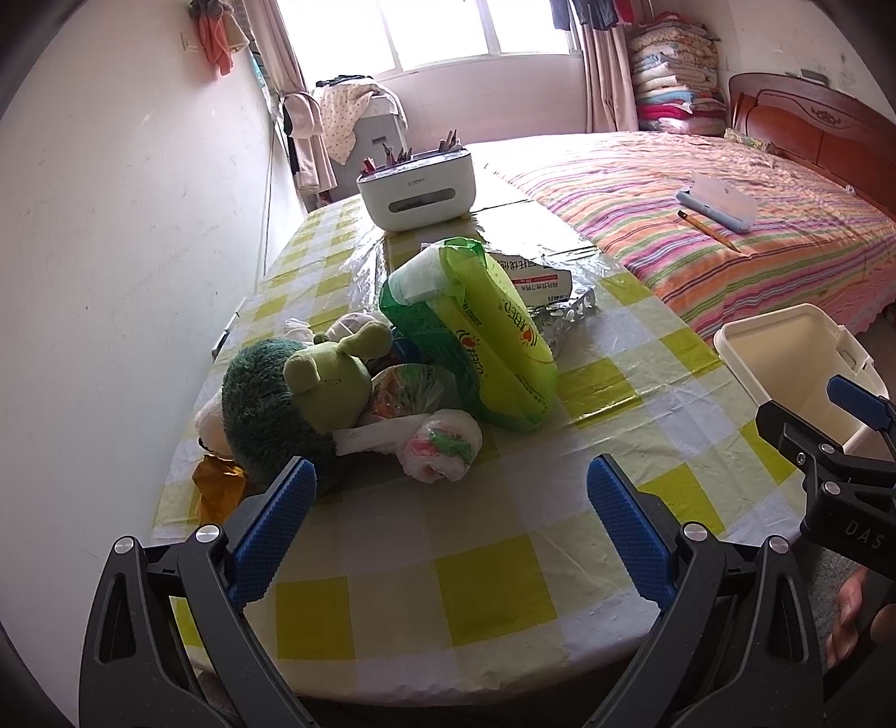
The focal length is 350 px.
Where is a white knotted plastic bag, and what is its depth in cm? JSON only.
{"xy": [443, 451], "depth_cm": 17.7}
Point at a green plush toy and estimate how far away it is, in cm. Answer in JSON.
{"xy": [303, 392], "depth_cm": 18.6}
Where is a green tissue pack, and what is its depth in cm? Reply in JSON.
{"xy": [488, 342], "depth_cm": 20.0}
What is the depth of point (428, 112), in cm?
209.4
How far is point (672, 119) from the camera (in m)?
1.609
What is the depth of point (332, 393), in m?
0.195
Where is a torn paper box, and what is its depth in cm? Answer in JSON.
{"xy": [532, 278], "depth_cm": 28.0}
